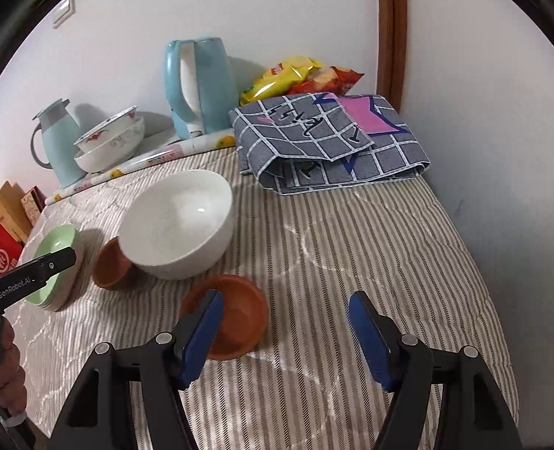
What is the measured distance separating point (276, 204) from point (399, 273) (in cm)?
15.8

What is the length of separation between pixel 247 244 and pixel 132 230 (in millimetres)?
124

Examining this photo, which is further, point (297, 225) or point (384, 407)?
point (297, 225)

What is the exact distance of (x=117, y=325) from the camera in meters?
0.179

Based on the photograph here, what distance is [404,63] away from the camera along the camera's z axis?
375 mm

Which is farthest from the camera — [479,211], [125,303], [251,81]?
[251,81]

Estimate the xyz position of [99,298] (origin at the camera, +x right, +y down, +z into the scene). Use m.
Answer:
(-0.218, 0.086, 0.203)

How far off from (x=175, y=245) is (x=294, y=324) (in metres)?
0.148

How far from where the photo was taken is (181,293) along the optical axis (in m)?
0.202

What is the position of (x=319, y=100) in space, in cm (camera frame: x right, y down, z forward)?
(6.4, -19.5, 31.0)

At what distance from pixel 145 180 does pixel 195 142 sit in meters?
0.114

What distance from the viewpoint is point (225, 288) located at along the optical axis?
17.9 centimetres

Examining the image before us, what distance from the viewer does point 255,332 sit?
15.5 centimetres

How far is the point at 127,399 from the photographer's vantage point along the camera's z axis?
0.167 feet

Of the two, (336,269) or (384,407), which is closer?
(384,407)

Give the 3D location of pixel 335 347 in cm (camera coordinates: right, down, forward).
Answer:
(4.6, 9.7, 15.8)

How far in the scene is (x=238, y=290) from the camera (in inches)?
6.98

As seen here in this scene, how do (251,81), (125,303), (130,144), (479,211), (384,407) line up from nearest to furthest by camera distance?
(384,407)
(125,303)
(479,211)
(130,144)
(251,81)

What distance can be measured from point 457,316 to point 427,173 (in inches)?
14.80

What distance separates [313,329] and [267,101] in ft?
1.080

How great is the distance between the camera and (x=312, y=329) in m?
0.171

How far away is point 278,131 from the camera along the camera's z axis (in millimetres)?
294

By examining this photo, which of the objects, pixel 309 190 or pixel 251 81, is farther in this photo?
pixel 251 81
